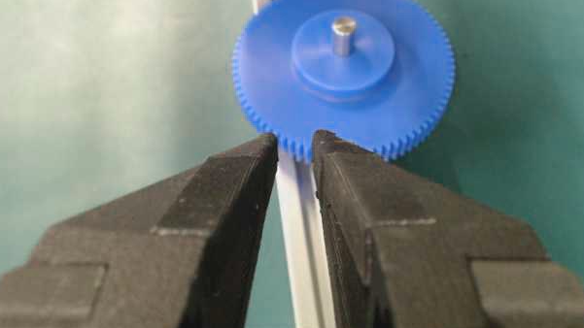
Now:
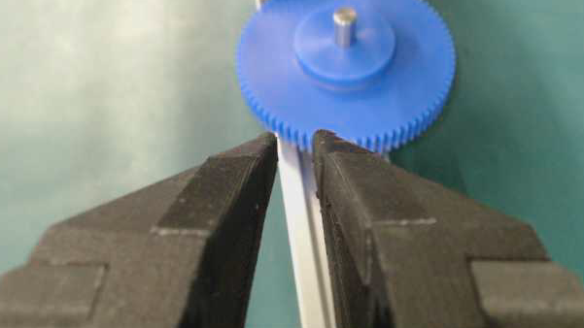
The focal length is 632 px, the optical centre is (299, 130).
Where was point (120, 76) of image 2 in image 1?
[114, 77]
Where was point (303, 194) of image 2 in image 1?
[299, 201]
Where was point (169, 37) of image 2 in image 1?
[164, 37]
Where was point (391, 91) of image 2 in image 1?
[389, 102]
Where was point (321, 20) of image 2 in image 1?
[319, 28]
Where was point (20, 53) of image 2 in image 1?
[12, 52]
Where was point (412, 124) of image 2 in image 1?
[410, 137]
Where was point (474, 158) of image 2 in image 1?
[471, 167]
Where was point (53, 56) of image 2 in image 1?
[46, 55]
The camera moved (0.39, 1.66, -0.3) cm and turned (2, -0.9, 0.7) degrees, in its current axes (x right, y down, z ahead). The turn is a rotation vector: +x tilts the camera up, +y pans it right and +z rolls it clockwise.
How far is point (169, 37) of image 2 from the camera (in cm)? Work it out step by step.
Match in image 1: (164, 37)
Lens distortion: small
With the camera's turn undone = (164, 37) rotated by (-2, 0.9, -0.7) degrees = (174, 61)
Shift in y = 61 - 37 = 24 px
Pixels from centre = 61 - 130 = -69 px
Depth = (focal length * move down - pixels from centre * move ahead) / shift = (632 * 1.66 - (-69) * (-0.3)) / 24 = (1049.12 - 20.7) / 24 = 1028.42 / 24 = 42.9 cm
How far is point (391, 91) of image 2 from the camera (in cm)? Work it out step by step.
Match in image 1: (389, 102)
Lens distortion: small
With the camera's turn undone = (389, 102) rotated by (-2, 0.9, -0.7) degrees = (399, 123)
Shift in y = 123 - 91 = 32 px
Pixels from centre = 123 - 130 = -7 px
Depth = (focal length * move down - pixels from centre * move ahead) / shift = (632 * 1.66 - (-7) * (-0.3)) / 32 = (1049.12 - 2.1) / 32 = 1047.02 / 32 = 32.7 cm
